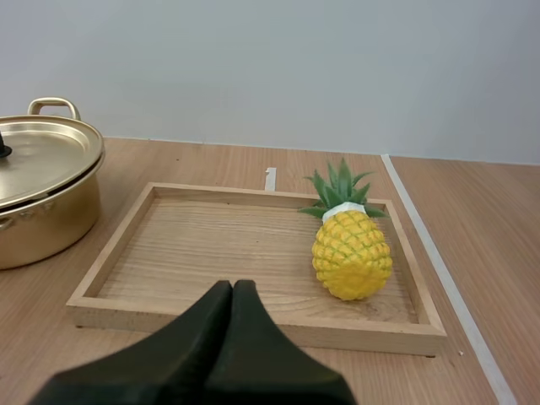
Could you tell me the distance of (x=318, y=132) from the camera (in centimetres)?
47.0

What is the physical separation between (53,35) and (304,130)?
34.6 centimetres

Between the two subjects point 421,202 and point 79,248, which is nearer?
point 79,248

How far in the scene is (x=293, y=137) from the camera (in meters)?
0.48

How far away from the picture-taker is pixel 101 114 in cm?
47.0

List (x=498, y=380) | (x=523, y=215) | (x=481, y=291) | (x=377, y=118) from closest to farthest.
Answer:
(x=498, y=380) < (x=481, y=291) < (x=523, y=215) < (x=377, y=118)

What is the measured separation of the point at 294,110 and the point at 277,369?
43.0cm

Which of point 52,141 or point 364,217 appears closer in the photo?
point 364,217

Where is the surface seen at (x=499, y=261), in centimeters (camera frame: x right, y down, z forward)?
(22.0, 5.5, 31.4)

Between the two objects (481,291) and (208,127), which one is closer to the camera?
(481,291)

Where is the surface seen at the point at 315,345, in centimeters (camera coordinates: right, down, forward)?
(3.1, 10.0, 23.2)

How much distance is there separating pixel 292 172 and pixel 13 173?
0.953 ft

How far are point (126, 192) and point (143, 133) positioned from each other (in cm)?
14.5

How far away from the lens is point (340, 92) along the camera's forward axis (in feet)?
1.43

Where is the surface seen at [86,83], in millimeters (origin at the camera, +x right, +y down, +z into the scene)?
(-255, -168, 445)

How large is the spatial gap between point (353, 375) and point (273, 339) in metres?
0.18

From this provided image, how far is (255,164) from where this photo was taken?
1.450 feet

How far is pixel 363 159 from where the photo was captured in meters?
0.47

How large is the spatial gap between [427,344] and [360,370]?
50 mm

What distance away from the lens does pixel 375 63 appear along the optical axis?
41.2 cm

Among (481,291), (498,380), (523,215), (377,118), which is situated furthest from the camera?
(377,118)

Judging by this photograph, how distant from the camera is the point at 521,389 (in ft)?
0.71

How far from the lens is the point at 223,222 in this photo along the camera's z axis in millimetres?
328
